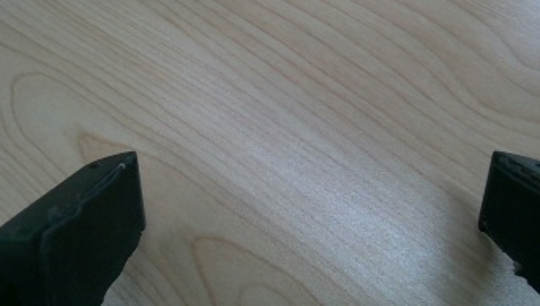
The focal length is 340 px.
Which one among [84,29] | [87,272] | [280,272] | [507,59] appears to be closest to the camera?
[87,272]

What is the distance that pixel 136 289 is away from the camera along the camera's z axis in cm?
9.9

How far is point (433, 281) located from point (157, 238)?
0.080 m

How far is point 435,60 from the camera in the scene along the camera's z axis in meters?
0.123

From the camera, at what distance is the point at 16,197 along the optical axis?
4.47 inches

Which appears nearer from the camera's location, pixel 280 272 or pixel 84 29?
pixel 280 272

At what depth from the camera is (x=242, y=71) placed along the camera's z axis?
0.419 ft

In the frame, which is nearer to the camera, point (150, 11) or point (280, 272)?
point (280, 272)

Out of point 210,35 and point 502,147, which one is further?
point 210,35

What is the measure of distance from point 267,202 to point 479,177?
66mm

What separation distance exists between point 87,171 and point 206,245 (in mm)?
41

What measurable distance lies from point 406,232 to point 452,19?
0.088 m

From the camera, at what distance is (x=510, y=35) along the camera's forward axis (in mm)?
125

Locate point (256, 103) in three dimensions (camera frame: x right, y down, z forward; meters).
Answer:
(-0.005, -0.018, 0.121)

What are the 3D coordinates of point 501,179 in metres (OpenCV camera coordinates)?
(0.051, 0.006, 0.074)

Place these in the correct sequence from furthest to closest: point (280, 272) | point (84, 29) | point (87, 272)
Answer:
point (84, 29), point (280, 272), point (87, 272)

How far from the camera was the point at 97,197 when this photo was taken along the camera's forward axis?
67mm

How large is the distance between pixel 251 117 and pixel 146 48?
0.181 feet

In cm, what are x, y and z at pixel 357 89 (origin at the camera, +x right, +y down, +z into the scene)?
(3.1, -2.3, 12.1)

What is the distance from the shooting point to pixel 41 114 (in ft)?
0.416

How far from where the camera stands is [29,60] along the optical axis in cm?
13.8

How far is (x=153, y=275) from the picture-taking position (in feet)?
0.327

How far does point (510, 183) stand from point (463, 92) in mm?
55
